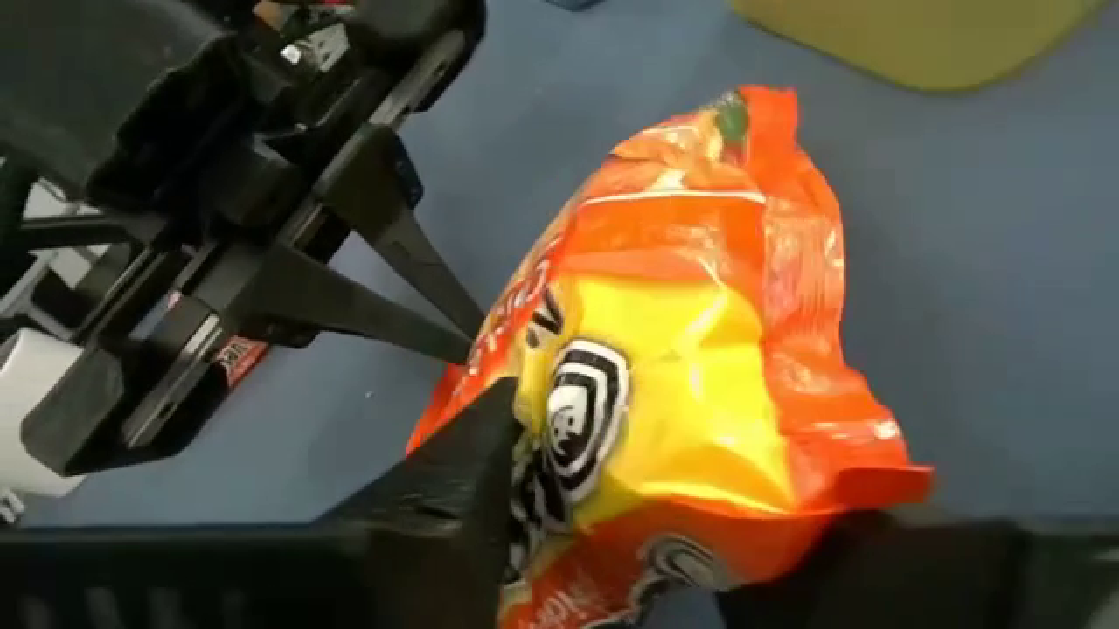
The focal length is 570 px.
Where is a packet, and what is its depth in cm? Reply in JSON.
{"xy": [712, 435], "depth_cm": 6.8}
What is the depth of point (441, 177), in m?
0.289
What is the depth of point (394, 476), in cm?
6.8
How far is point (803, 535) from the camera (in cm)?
6.1
